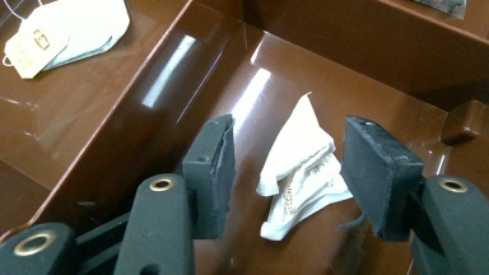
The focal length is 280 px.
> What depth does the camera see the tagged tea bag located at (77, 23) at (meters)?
approximately 0.146 m
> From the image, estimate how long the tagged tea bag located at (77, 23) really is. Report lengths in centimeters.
approximately 6.7 cm
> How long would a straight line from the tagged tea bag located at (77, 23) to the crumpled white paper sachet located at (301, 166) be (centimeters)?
approximately 14.0 cm
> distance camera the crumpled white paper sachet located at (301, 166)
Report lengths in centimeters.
approximately 10.6 cm
